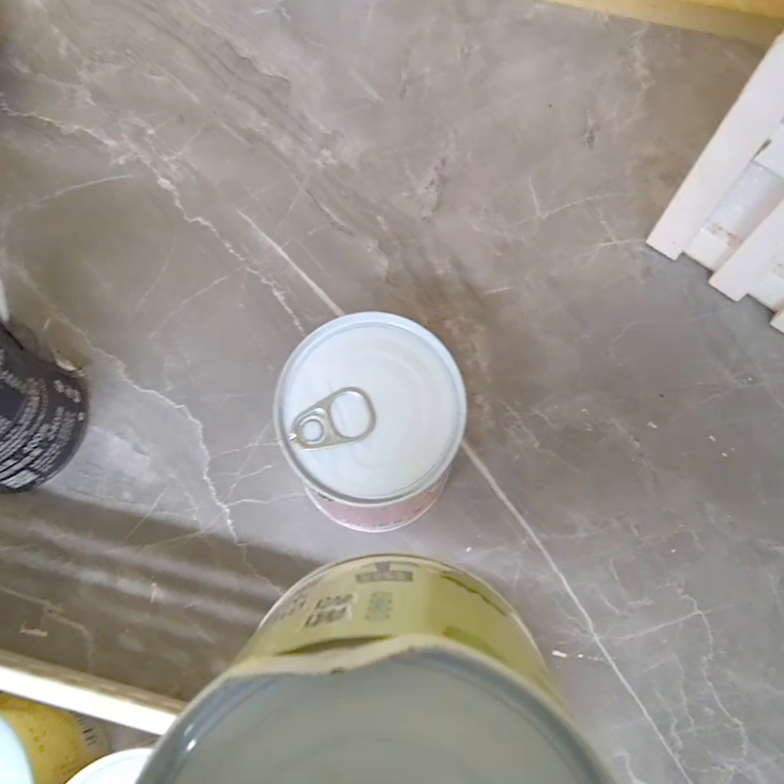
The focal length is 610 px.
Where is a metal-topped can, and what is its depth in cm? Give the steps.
Location: (369, 391)
Opposite edges: (289, 462), (460, 376)
Span in pixels = sqrt((460 - 289)^2 + (462 - 376)^2) = 191 px
Real span ≈ 7.5 cm
Depth = focal length * real span / span in pixels = 610 * 7.5 / 191 = 24.0 cm
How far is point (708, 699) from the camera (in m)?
0.28
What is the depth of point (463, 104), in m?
0.35
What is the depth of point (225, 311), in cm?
32.2
